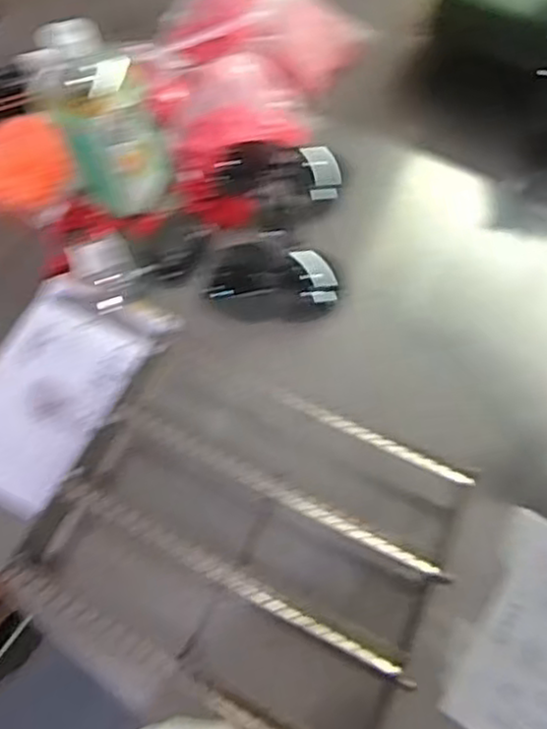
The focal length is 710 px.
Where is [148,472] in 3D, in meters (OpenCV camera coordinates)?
(-0.124, 0.104, 0.727)

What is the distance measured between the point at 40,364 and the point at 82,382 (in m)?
0.047

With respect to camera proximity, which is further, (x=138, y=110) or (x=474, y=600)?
(x=138, y=110)

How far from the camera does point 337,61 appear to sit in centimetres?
84.1

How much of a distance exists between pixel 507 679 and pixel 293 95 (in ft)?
2.072

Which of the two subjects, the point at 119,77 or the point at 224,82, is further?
the point at 224,82

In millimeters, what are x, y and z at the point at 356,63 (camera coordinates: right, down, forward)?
(106, -386, 876)

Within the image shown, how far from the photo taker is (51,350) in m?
0.719

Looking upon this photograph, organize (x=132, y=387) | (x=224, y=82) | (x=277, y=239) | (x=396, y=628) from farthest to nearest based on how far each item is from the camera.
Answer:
(x=224, y=82)
(x=277, y=239)
(x=132, y=387)
(x=396, y=628)

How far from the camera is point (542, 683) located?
57.9cm

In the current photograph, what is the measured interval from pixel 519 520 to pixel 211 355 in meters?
0.312

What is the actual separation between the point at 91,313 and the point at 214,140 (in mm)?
226

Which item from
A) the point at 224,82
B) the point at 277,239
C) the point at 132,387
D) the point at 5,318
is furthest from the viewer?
the point at 5,318

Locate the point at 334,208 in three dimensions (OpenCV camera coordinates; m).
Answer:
(0.067, -0.177, 0.783)

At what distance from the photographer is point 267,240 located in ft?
2.358

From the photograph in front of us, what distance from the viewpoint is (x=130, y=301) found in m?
0.728

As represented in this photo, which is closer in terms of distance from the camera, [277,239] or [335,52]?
[277,239]

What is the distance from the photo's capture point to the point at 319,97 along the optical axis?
2.700 ft

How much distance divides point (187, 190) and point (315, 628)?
0.485m

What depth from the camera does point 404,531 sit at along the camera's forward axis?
2.325 ft

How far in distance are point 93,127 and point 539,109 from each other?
0.484 meters

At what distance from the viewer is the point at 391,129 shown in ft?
3.065

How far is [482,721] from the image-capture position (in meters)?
0.570
